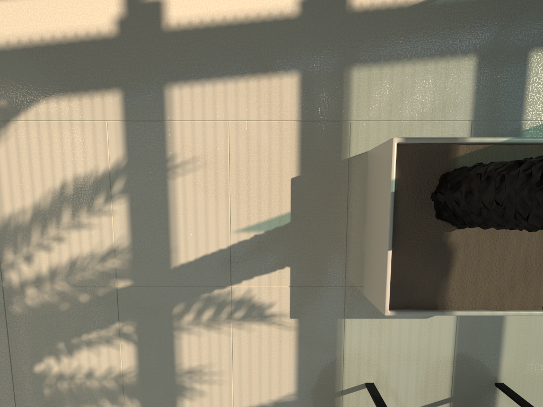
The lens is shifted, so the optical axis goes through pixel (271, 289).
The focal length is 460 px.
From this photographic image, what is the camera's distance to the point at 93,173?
3177mm

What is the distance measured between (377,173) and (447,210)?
60 cm

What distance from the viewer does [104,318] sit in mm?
3364

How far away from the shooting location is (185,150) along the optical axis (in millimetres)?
3149

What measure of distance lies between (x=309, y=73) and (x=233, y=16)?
0.61 m

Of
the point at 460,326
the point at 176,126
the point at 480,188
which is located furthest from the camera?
the point at 460,326

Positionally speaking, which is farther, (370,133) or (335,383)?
(335,383)

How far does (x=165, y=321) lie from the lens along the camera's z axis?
3.37 metres

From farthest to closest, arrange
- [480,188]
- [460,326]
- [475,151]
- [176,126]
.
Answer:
[460,326]
[176,126]
[475,151]
[480,188]

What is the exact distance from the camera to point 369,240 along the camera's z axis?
10.1ft

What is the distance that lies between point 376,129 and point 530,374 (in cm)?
213

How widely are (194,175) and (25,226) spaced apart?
1251 millimetres

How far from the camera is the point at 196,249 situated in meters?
3.27

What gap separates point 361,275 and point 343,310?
283 millimetres

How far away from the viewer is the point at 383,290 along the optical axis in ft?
8.95

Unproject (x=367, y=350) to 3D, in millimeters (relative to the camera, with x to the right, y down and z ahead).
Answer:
(710, 451, 3410)

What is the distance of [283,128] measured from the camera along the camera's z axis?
3124mm

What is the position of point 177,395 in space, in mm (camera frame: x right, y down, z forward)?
(-703, 794, 3473)

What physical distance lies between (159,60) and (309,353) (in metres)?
2.26

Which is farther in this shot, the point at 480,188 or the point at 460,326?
the point at 460,326

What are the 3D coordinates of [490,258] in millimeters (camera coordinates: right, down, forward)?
(1261, -179, 2658)

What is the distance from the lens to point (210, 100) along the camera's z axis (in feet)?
10.1

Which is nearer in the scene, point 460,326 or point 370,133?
point 370,133
